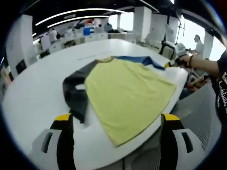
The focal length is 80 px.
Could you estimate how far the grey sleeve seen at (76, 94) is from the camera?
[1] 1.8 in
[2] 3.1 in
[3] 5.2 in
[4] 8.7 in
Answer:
4
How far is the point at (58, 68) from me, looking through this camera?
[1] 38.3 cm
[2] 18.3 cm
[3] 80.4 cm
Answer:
1
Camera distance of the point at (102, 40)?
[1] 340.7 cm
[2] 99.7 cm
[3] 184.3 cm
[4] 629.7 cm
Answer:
2
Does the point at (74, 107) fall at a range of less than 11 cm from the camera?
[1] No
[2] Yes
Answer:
1
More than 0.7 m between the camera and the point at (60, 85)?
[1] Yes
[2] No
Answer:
2
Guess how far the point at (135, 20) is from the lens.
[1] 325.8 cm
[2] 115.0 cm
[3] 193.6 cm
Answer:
1
